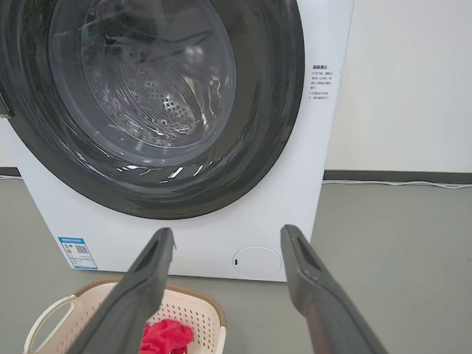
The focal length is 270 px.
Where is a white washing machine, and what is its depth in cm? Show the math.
Location: (163, 92)
Endpoints: (4, 137), (329, 137)
Size in pixels = 329 - 4 = 325 px
Physical size: about 56.8 cm
Depth = focal length * physical size / size in pixels = 270 * 56.8 / 325 = 47.2 cm
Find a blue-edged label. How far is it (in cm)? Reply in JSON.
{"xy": [74, 245], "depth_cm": 62.7}
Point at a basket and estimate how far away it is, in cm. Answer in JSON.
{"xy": [190, 307], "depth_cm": 48.2}
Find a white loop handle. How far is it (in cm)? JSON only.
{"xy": [69, 299], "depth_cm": 45.5}
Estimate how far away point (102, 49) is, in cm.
41.7
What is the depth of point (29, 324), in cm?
58.7
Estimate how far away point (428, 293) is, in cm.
57.7
